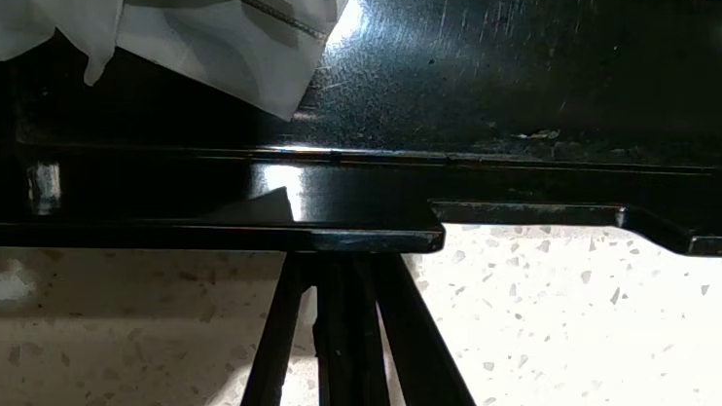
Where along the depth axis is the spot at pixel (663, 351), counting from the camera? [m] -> 0.201 m.
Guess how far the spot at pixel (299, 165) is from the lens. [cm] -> 14.1 cm.
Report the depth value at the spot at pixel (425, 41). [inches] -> 5.7 in.
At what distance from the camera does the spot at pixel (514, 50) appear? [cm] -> 14.9 cm.
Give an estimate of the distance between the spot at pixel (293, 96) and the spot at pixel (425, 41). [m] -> 0.031 m.
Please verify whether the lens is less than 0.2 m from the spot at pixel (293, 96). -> Yes.
